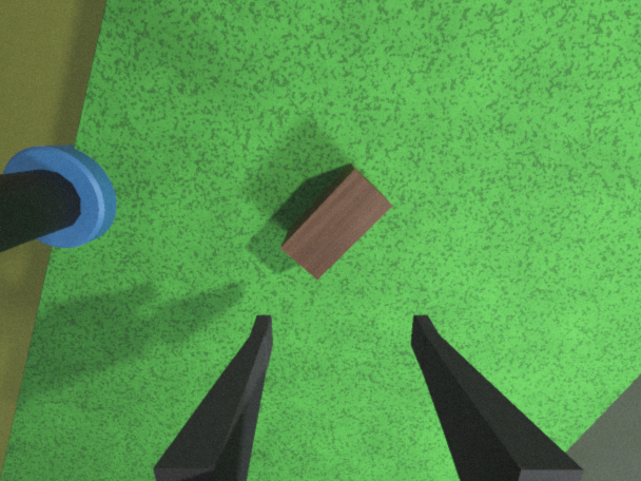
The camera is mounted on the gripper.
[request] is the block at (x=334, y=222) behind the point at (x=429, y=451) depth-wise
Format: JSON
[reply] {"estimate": false}
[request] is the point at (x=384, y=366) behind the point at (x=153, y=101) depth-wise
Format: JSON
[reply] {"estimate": true}
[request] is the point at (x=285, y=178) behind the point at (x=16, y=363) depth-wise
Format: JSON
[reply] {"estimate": false}
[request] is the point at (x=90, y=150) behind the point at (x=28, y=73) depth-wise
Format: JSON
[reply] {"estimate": false}
